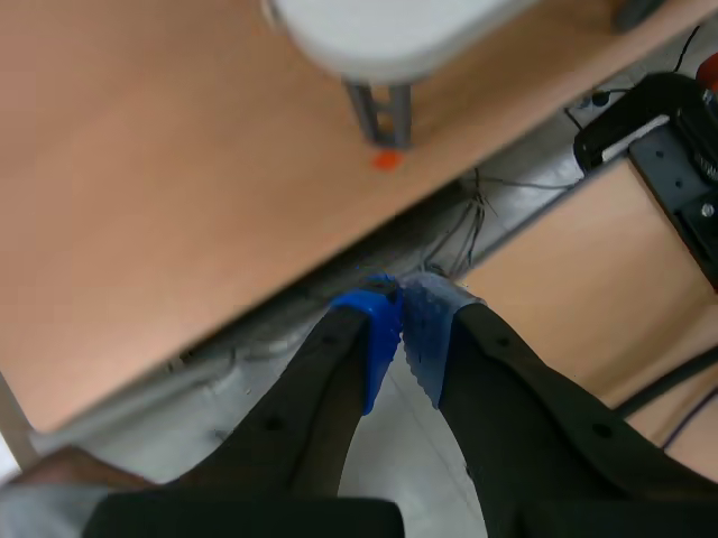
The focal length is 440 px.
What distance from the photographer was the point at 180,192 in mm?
472

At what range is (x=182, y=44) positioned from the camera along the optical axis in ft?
1.526

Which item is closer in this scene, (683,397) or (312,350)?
(312,350)

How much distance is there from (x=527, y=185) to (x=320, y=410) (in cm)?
117.4

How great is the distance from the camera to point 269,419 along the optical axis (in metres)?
0.069

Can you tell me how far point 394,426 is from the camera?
120.8 cm

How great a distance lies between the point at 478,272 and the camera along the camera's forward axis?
41.4 centimetres

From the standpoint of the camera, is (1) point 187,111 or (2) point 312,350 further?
(1) point 187,111

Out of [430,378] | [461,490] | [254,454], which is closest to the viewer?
[254,454]

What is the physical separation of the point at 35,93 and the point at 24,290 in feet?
0.731

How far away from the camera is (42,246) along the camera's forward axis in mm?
493

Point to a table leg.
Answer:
[381,111]

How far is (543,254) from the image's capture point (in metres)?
0.407

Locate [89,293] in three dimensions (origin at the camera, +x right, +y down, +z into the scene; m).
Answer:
(-0.305, 0.016, 0.488)

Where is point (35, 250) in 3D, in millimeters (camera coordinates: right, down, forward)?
(-371, -32, 495)

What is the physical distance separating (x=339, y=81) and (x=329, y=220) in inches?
5.59

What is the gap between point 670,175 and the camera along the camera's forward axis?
1.265 feet

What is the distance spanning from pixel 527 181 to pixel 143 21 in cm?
93.7
